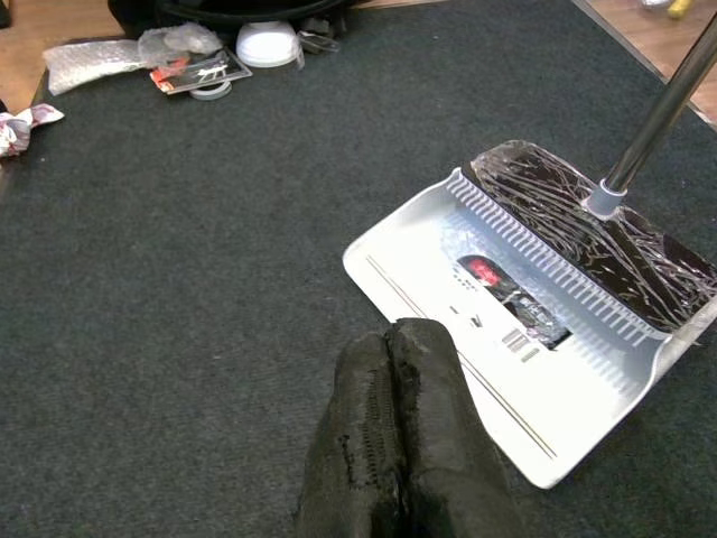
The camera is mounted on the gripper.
Relative to the camera, the surface at (169, 309) sits at a depth of forty-three centimetres.
The camera sees the surface at (251, 390) at a depth of thirty-eight centimetres.
The surface at (557, 325) and the surface at (538, 99) are thirty-six centimetres apart.
The range from the camera to the surface at (540, 378) is thirty-eight centimetres.
Between the surface at (402, 352) and the surface at (133, 418), the greater distance from the camera belongs to the surface at (133, 418).
